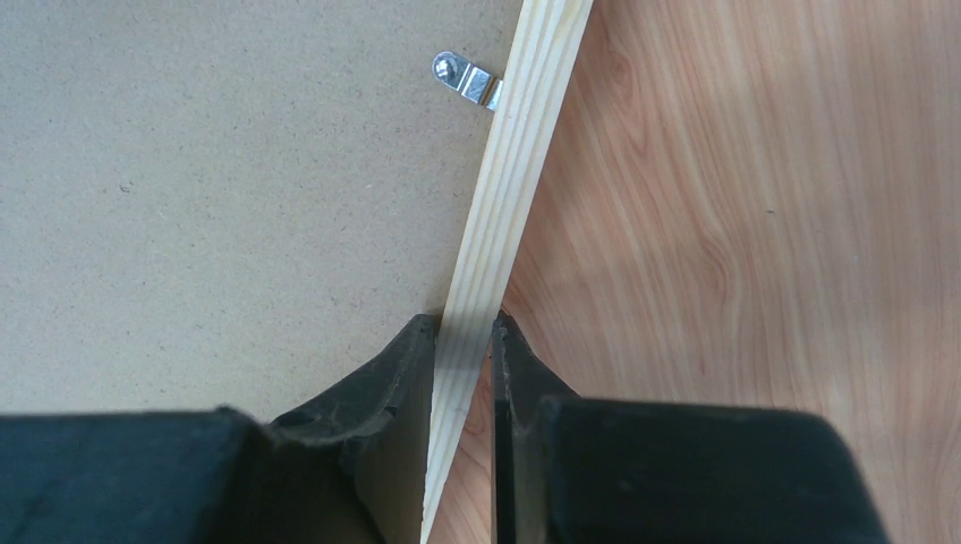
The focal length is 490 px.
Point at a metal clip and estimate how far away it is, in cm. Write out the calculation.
Location: (458, 74)
Endpoints: (434, 59), (497, 97)
Size in the image = √((497 − 434)² + (97 − 59)²) = 74 px
Real size ≈ 1.9 cm
Depth = focal length × real size / size in the image = 490 × 1.9 / 74 = 12.6 cm
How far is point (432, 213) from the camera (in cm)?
13.9
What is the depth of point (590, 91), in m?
0.12
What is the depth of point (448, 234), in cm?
14.1
